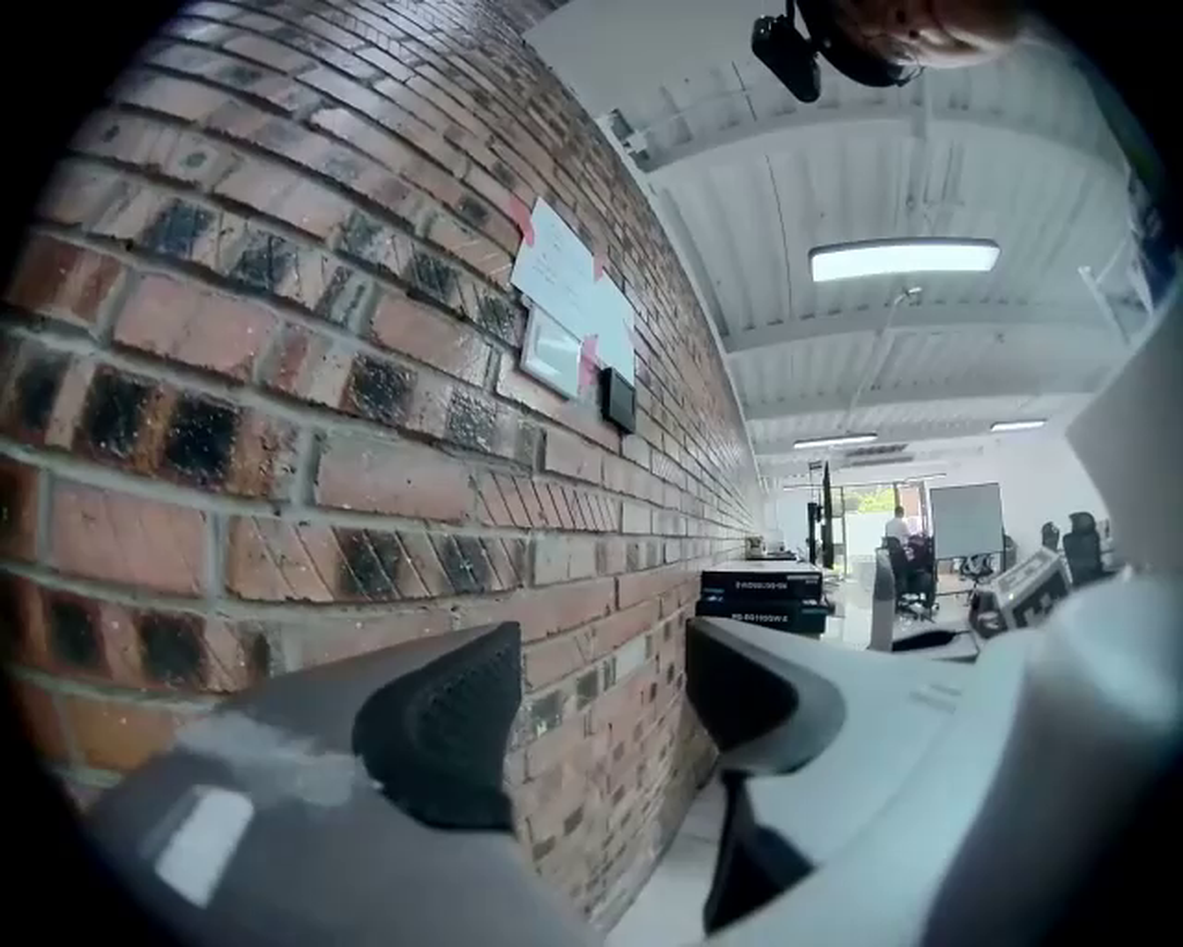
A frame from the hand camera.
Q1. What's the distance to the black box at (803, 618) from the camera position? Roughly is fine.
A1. 24 inches

